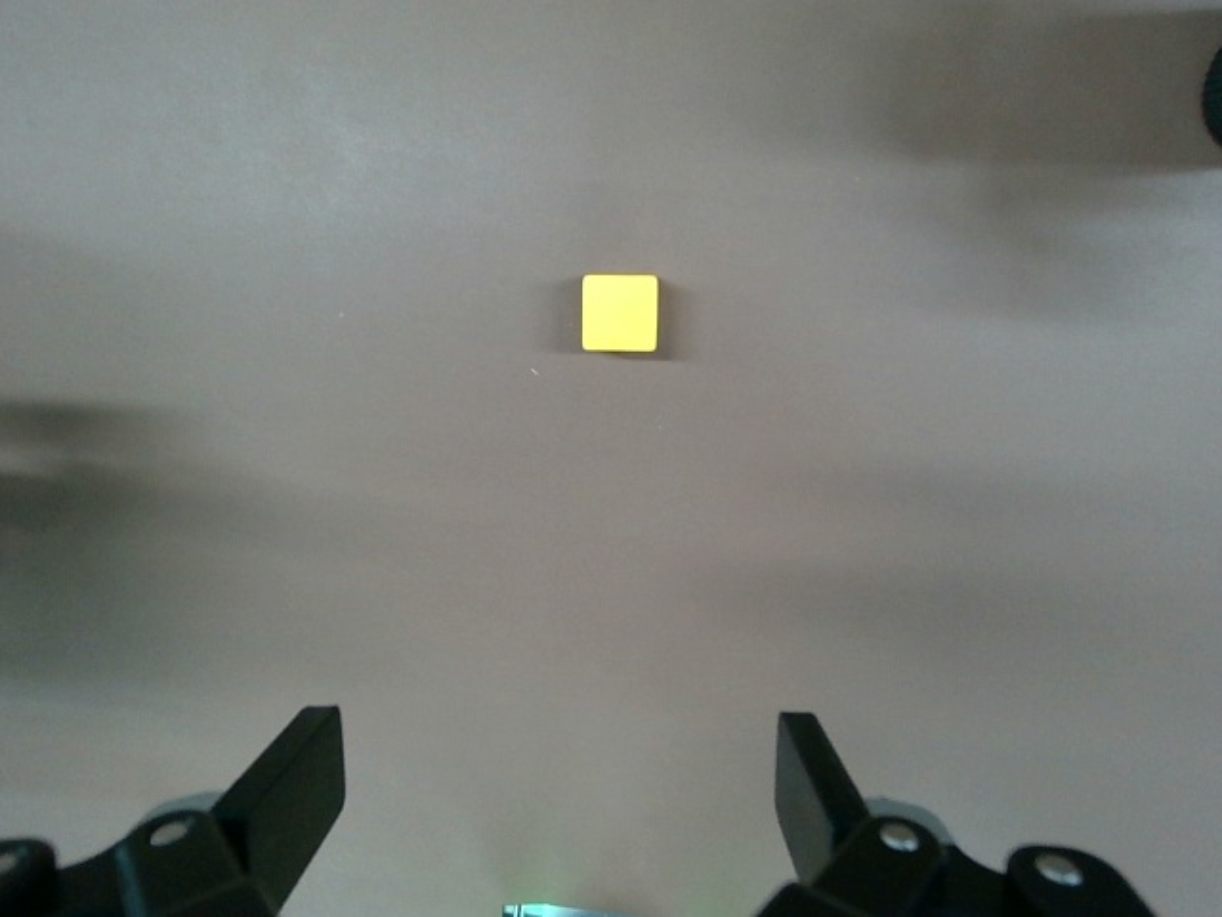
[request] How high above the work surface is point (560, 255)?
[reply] approx. 0mm
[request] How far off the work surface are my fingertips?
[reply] approx. 398mm
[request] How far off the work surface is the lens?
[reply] approx. 543mm
